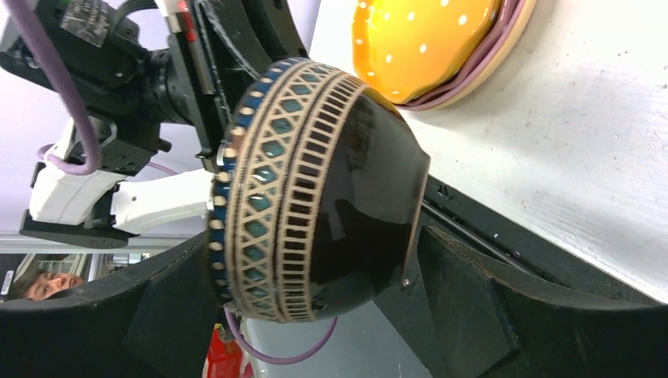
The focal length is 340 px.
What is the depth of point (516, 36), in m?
0.255
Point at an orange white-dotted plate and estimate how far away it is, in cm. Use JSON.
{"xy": [418, 37], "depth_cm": 31.4}
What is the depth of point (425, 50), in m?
0.306
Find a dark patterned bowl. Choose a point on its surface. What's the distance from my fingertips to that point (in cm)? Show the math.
Where the fingertips would meet: pixel (324, 230), depth ≈ 14.9 cm
Dark patterned bowl: pixel (323, 161), depth ≈ 10.0 cm
Ahead = object depth - fingertip depth = 10.0 - 14.9 = -4.9 cm
Right of the fingertips ≈ 0.1 cm
Down from the fingertips ≈ -2.6 cm
Distance = sqrt(ahead^2 + right^2 + down^2) = sqrt((-4.9)^2 + 0.1^2 + (-2.6)^2) = 5.5 cm
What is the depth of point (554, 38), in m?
0.250
